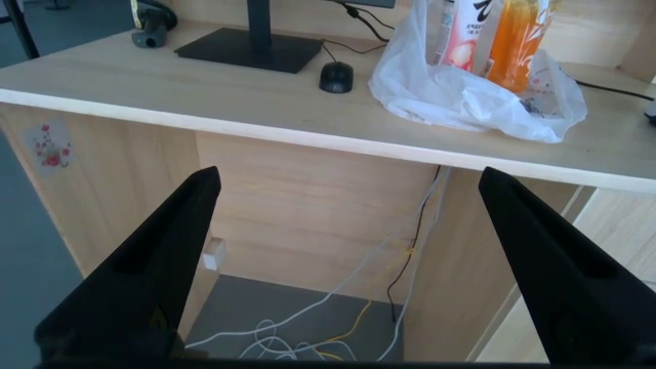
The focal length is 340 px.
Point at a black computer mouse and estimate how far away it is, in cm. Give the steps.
Position in the image: (335, 83)
Edge pixels: (321, 77), (353, 77)
Size in pixels = 353 - 321 = 32 px
Real size ≈ 4.9 cm
Depth = focal length · real size / size in pixels = 340 · 4.9 / 32 = 52.1 cm
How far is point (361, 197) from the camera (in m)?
1.06
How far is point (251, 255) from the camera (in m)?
1.30
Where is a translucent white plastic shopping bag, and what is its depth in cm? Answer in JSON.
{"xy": [436, 95], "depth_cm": 42.7}
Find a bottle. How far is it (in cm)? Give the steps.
Position in the image: (527, 15)
Edge pixels: (497, 30), (538, 46)
Size in pixels = √((538 - 497)² + (46 - 30)²) = 44 px
Real size ≈ 6.2 cm
Depth = focal length · real size / size in pixels = 340 · 6.2 / 44 = 47.9 cm
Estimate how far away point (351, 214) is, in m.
1.11
